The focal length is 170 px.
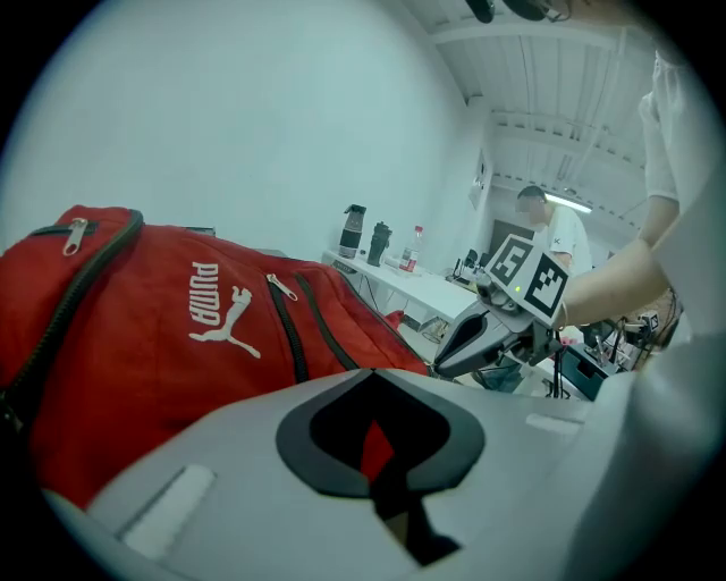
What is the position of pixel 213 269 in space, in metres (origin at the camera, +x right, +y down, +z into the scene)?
(-0.125, -0.016, 0.114)

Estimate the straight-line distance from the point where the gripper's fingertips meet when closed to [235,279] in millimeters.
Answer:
136

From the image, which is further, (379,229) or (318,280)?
(379,229)

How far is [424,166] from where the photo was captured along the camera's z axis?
1.116 m

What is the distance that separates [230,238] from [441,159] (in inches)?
65.84

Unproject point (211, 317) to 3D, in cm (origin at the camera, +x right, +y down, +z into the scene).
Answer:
(-10.2, 1.9, 9.1)

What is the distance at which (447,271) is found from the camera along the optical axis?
5.805ft

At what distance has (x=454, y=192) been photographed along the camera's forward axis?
4.698 feet

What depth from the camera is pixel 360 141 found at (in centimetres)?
70.6

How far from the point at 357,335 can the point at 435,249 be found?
1.605 meters

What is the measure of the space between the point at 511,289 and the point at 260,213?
762 millimetres

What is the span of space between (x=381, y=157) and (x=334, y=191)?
1.265 ft

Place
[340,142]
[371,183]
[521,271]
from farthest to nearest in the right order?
[371,183]
[340,142]
[521,271]

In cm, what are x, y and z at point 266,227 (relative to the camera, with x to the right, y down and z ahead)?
(-39.9, -24.8, 61.0)

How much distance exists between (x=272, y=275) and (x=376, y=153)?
38.17 inches

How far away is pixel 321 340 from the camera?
0.596ft

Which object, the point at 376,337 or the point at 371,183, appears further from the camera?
the point at 371,183

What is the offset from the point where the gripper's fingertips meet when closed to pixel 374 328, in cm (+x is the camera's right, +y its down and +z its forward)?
(0.6, 0.5, 13.9)

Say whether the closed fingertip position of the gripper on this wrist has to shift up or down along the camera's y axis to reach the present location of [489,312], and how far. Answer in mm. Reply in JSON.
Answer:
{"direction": "up", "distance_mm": 23}

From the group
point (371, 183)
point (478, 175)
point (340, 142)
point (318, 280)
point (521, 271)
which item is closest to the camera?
point (521, 271)

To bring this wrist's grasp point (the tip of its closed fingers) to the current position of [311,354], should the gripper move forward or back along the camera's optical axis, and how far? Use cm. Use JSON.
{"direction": "forward", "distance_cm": 4.4}

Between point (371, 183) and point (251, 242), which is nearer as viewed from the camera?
point (251, 242)

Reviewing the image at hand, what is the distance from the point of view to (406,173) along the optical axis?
101.9cm

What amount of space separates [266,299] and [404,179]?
121.9 centimetres

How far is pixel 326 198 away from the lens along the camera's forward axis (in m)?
0.737

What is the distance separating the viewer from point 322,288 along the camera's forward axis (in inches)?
10.20

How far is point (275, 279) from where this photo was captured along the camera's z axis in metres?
0.183
